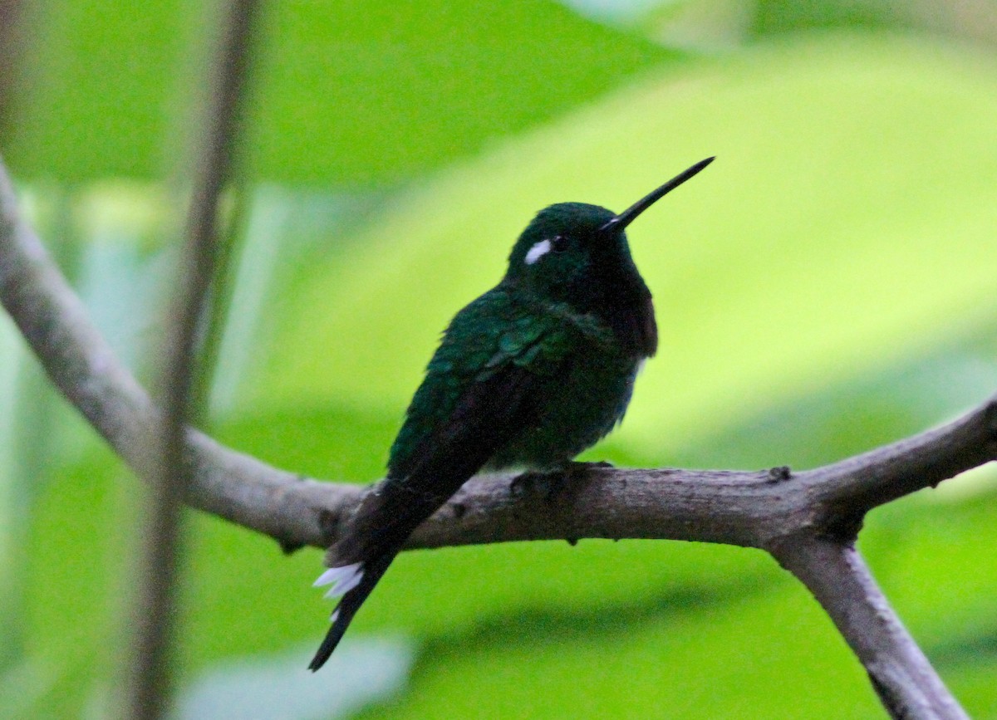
Before I do anything, I need to know how wide the green hummingbird at (508, 385) is. Round it.
=> 3 cm
What is the length of the green hummingbird at (508, 385) at its widest or tallest, whichever is longer? Round it.
=> 10 cm
